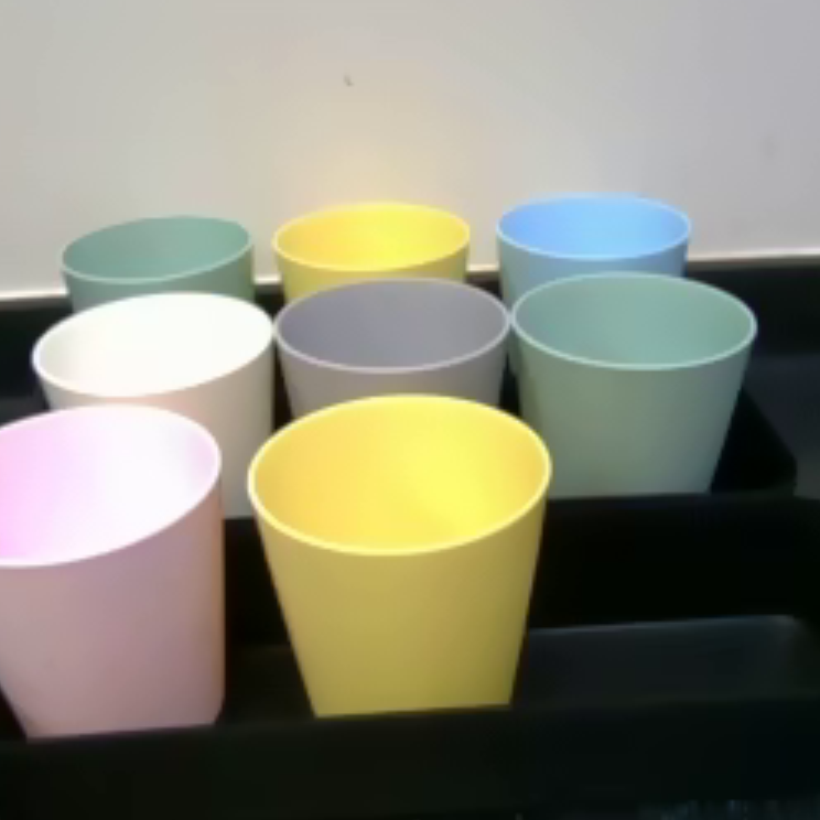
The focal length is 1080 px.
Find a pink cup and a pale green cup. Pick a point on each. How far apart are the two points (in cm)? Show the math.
Pink cup: at (67, 520), depth ≈ 30.2 cm
Pale green cup: at (633, 342), depth ≈ 37.2 cm
Offset across the image ≈ 18.5 cm
Depth offset = 37.2 − 30.2 = 7.0 cm
Distance = √(offset across the image² + depth offset²) = √(18.5² + 7.0²) = 19.8 cm
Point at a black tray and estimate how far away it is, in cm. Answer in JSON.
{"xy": [735, 666], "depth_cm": 33.1}
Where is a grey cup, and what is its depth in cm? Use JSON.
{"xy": [391, 335], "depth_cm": 37.7}
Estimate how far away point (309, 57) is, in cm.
44.9
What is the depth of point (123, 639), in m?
0.260
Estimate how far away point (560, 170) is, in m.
0.471
